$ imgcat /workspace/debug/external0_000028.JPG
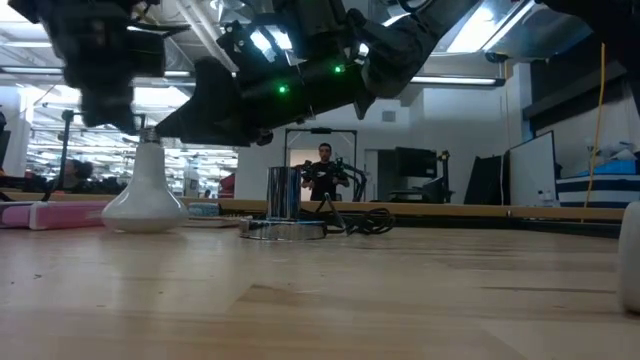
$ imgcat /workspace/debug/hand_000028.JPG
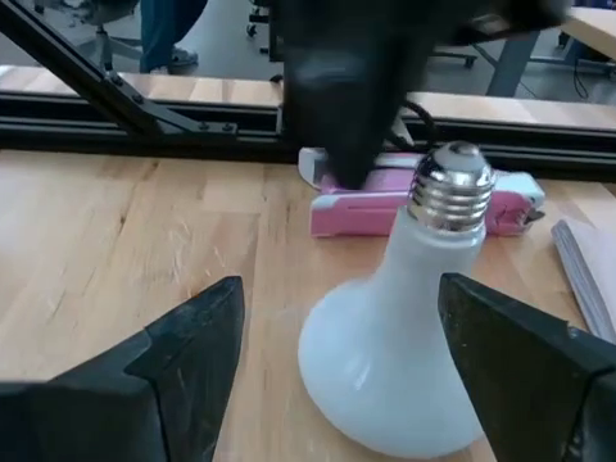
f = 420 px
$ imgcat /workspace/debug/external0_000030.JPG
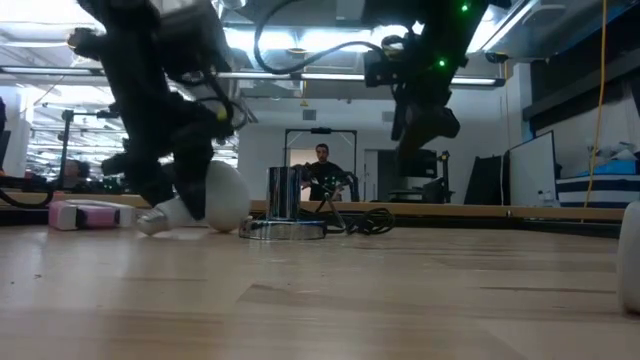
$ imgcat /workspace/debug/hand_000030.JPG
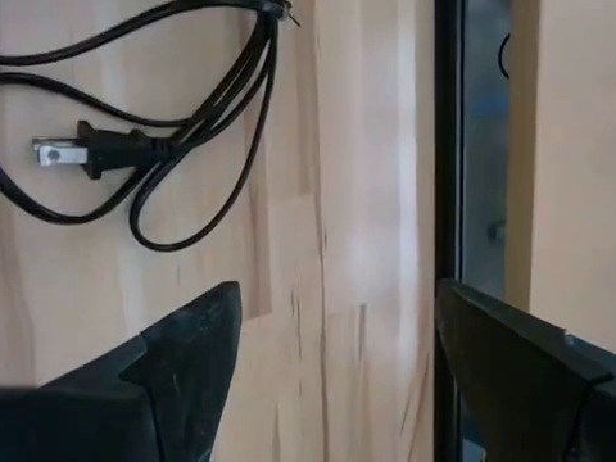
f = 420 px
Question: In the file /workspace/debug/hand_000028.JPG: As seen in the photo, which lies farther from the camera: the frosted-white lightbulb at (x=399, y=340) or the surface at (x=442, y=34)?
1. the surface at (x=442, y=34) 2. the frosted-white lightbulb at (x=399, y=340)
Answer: 2.

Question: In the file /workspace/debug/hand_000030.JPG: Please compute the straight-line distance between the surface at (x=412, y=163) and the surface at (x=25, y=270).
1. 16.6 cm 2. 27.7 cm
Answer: 2.

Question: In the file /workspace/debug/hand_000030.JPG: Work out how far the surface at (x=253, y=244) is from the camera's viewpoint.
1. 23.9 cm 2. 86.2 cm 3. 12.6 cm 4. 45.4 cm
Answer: 1.

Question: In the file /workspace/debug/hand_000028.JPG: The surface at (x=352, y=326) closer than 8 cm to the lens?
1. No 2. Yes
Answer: 1.

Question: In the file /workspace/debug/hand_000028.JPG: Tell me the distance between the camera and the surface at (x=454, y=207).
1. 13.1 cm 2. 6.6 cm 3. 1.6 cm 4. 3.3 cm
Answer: 1.

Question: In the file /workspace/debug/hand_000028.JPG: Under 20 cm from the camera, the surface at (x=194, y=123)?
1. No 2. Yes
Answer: 1.

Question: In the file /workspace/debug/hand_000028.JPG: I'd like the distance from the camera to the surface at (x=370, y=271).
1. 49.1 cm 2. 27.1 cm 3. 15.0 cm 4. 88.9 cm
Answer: 2.

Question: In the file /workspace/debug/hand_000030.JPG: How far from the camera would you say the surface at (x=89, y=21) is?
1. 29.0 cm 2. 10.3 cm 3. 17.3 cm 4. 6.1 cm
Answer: 3.

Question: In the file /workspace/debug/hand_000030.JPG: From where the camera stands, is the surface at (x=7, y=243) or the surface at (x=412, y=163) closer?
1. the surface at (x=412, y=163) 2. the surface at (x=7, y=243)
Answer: 2.

